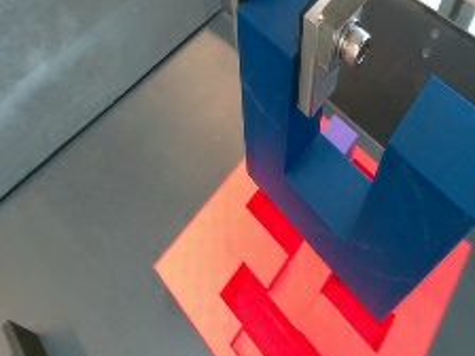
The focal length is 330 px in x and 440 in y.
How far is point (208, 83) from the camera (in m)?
0.503
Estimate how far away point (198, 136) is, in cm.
46.0
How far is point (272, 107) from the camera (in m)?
0.152
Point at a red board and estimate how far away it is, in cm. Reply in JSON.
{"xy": [272, 312], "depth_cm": 34.6}
